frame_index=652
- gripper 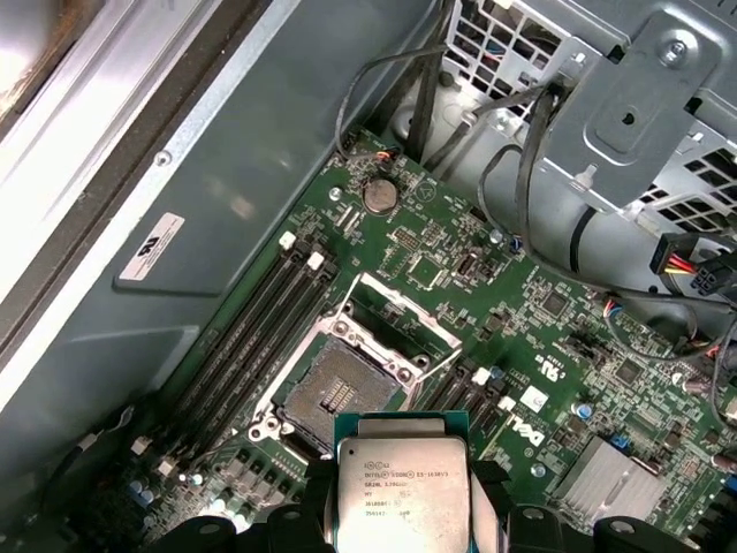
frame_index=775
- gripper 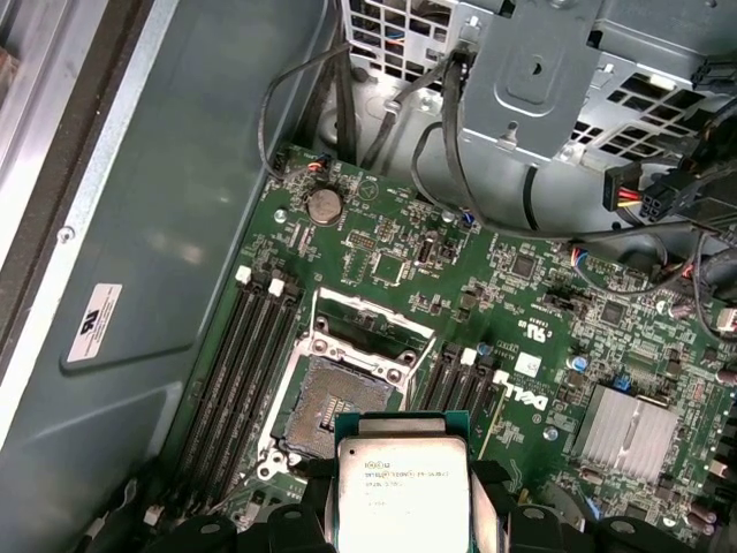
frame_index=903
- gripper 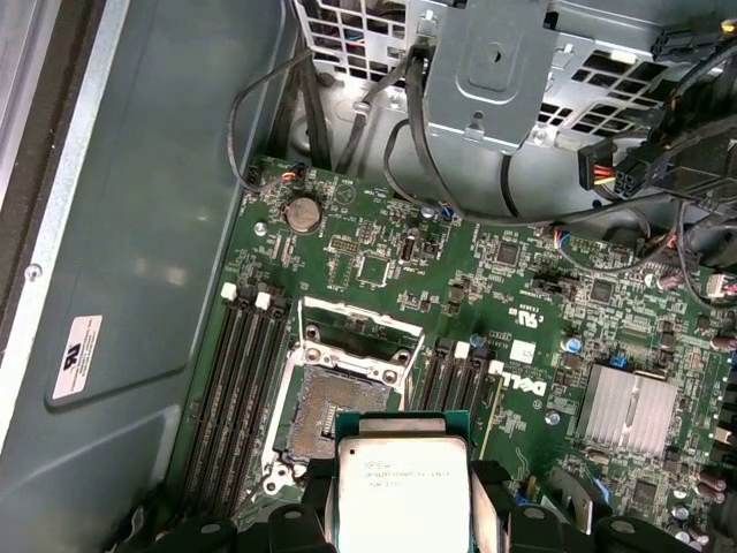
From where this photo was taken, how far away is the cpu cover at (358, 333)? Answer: The depth is 27.0cm.
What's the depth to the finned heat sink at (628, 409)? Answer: Maybe 25.1cm.
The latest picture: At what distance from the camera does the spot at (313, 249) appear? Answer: Estimated at 27.3cm.
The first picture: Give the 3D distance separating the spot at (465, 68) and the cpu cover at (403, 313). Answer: ~15.3cm
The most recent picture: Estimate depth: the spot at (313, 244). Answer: The spot at (313, 244) sits about 27.3cm away.
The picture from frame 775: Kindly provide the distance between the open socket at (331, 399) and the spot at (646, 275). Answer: Just about 19.9cm.
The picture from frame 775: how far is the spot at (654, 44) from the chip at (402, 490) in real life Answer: That's roughly 20.4cm.
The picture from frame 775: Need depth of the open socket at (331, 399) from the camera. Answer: It's roughly 26.8cm from the lens.
